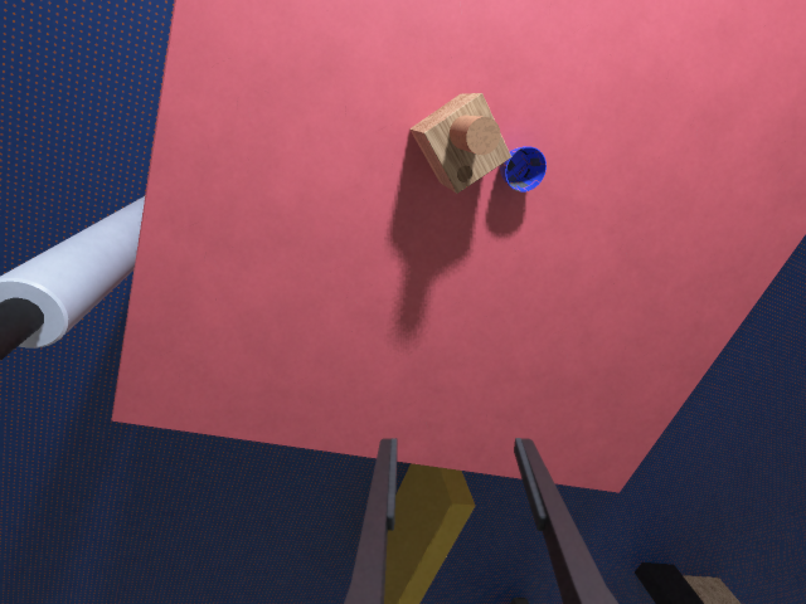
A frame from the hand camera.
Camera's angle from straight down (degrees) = 27
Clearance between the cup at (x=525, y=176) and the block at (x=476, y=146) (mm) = 15
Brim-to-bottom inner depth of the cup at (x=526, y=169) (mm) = 33
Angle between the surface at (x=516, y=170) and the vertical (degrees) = 89
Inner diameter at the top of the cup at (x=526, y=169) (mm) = 50
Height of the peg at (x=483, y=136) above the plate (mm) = 54
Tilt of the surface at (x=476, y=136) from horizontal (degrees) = 0
